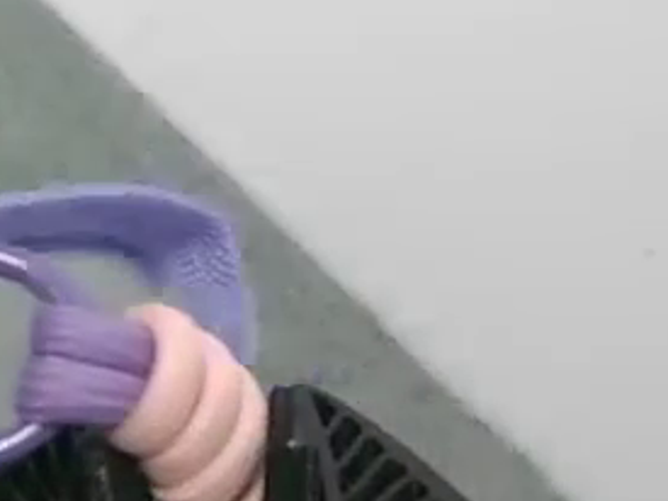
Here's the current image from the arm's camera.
distance point (295,417) and point (508,319)
(Unit: inches) Round it.
Answer:
Best guess: 16 inches.
Between point (295,417) and point (351,113), which is at greater depth?
Answer:
I'd go with point (351,113).
Please tell me the depth of point (623,397) as seen from the camera. (Unit: inches) Round it.
Answer:
Estimated at 20 inches.
depth of point (426,268)
(Unit: inches) Round it.
Answer:
It's roughly 20 inches from the lens.
How far apart, point to point, are point (217,373) and point (623,397)? (Unit: inches) Round it.
Answer:
Around 17 inches.
What depth does the camera see point (508,319) at? (Unit: inches) Round it.
Answer:
The camera is 20 inches from point (508,319).
Give me the range from the camera to point (610,249). (Unit: inches) Round it.
Answer:
About 19 inches.
What depth does the camera see point (217,373) at? (Unit: inches) Round it.
Answer:
Around 5 inches.
